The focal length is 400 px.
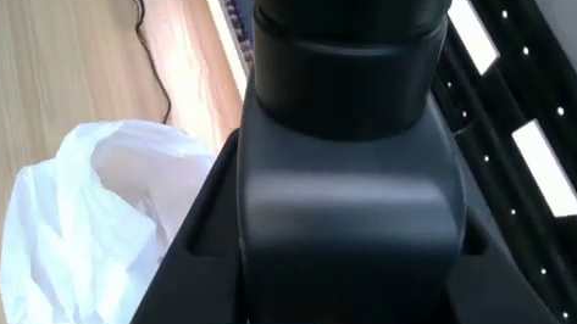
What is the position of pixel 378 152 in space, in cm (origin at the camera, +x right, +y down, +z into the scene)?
(1.5, -0.2, 6.9)

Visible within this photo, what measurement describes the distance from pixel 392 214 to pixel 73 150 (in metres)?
0.274

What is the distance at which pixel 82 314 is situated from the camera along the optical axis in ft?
0.797

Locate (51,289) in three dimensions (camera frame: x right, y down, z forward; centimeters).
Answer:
(-15.1, 8.1, 25.5)

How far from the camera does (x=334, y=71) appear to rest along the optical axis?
6.2cm

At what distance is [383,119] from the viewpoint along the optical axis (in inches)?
2.67

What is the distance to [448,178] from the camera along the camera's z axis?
6.6cm

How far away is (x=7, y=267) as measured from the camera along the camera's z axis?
0.264m

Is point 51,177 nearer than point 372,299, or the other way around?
point 372,299

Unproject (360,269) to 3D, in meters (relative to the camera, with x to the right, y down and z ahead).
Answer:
(0.012, 0.018, 0.068)

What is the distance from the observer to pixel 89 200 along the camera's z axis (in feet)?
0.845

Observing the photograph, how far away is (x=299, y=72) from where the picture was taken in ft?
0.209

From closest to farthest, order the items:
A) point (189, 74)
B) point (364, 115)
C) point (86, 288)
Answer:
point (364, 115)
point (86, 288)
point (189, 74)

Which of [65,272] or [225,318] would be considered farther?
[65,272]

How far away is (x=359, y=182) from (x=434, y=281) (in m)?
0.023

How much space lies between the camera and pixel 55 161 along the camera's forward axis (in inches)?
11.15

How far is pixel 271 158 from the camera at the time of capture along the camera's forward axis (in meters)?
0.067

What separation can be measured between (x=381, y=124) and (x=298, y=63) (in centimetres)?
1.8

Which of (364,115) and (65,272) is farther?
(65,272)

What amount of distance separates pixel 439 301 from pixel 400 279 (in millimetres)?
13

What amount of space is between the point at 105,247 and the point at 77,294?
34mm

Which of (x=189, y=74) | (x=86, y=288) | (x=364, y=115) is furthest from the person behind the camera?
(x=189, y=74)

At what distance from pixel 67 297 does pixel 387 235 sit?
0.824ft
